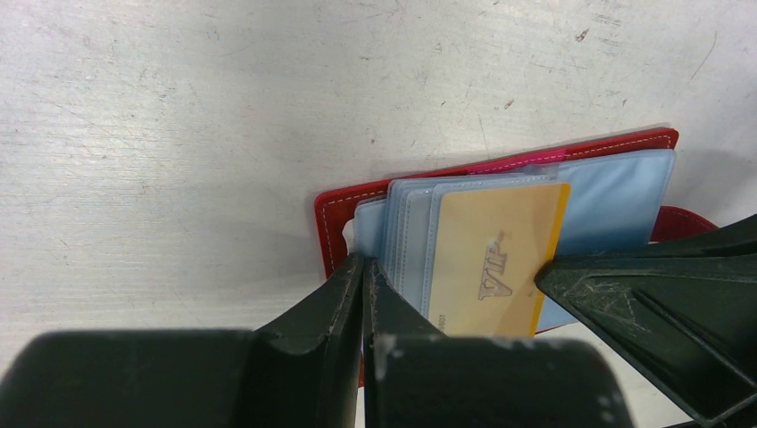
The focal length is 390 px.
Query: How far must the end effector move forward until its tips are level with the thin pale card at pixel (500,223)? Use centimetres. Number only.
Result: 1.5
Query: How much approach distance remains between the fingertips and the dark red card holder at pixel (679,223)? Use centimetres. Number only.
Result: 4.1
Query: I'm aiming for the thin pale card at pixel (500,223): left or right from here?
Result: right
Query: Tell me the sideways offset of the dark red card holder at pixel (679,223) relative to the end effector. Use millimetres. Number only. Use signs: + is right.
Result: 159
